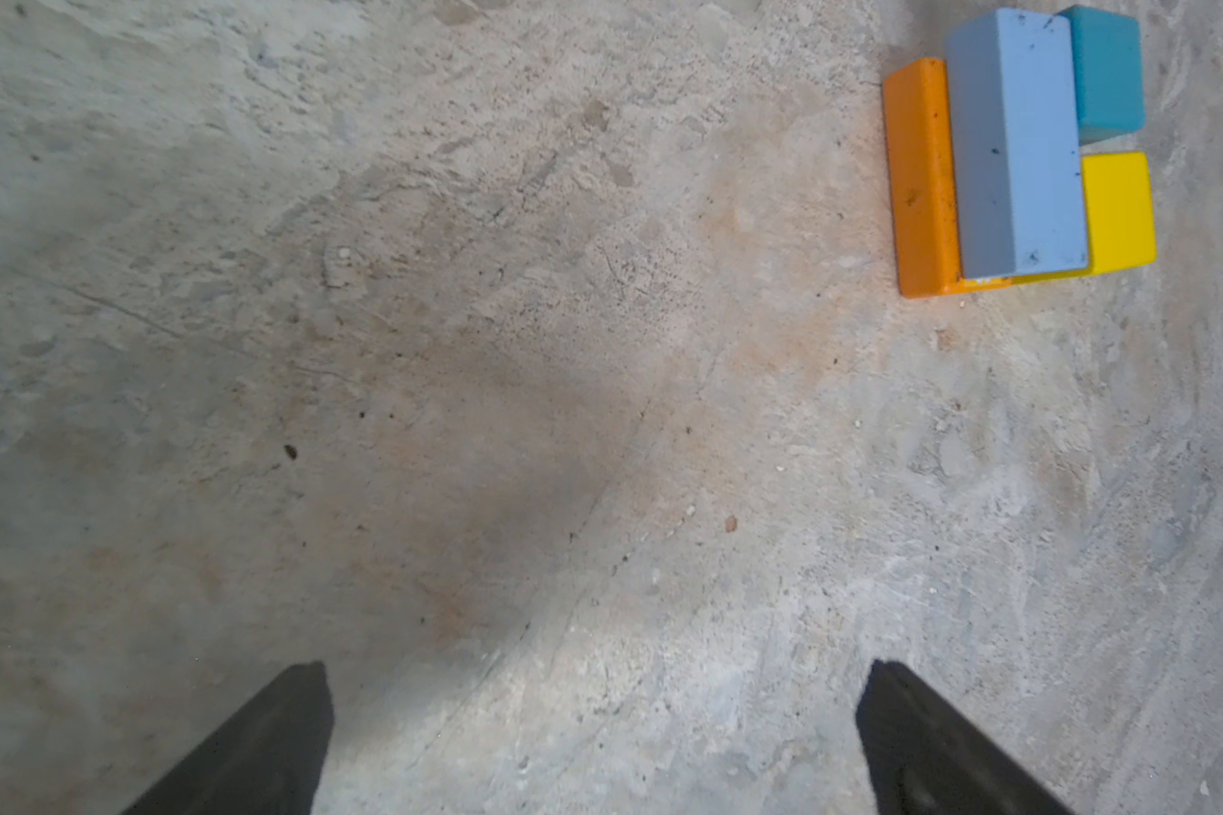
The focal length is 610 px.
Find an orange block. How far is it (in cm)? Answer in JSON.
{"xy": [914, 94], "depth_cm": 16.2}
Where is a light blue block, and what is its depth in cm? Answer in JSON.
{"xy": [1012, 75], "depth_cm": 15.0}
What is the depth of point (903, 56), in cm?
17.6
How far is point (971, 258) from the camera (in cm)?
15.9
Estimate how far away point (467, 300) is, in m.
0.124
